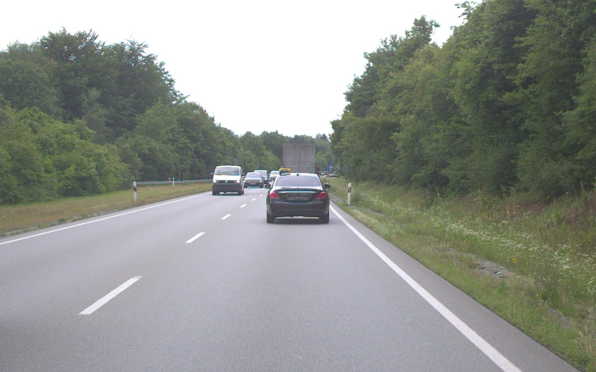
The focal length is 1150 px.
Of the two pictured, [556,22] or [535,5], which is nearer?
[556,22]

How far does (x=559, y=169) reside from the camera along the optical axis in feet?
95.6

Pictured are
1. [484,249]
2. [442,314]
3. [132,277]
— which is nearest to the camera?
[442,314]

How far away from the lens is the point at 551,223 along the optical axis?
27.5 m

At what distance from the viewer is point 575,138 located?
30821 millimetres

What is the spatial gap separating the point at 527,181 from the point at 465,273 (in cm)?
2004

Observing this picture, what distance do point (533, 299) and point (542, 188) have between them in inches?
755

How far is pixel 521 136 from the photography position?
35.7m

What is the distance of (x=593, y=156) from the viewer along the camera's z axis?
25.5m

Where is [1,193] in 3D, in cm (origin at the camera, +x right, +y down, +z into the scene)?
(-311, 8, 1208)

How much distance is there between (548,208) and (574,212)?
7.68 ft

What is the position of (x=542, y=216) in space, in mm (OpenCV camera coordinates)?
(6136, 753, 28966)

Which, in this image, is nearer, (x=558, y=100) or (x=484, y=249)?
(x=484, y=249)

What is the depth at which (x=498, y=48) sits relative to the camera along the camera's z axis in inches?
1411

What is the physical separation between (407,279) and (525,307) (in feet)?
13.3

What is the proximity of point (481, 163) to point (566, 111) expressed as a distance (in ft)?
27.1

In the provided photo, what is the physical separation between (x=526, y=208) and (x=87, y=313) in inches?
882

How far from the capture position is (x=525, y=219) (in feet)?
100

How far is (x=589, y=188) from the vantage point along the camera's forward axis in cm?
2953

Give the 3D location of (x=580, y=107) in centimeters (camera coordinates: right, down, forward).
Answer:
(743, -206, 3033)

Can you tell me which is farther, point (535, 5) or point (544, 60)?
point (535, 5)

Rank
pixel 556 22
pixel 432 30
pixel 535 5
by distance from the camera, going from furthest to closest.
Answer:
pixel 432 30
pixel 535 5
pixel 556 22

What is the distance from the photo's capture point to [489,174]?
37780 millimetres
